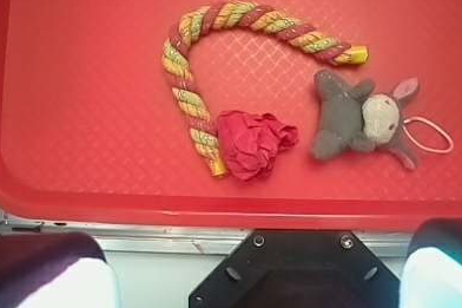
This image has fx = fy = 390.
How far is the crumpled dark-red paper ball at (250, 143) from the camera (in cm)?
26.2
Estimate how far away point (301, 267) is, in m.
0.258
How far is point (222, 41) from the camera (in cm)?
28.8
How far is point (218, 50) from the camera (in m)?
0.288
